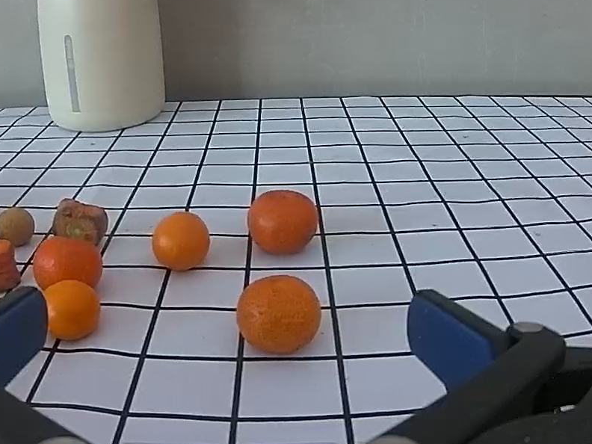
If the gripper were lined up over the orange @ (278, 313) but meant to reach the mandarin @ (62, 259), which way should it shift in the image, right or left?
left
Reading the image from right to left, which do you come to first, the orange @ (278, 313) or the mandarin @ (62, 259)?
the orange
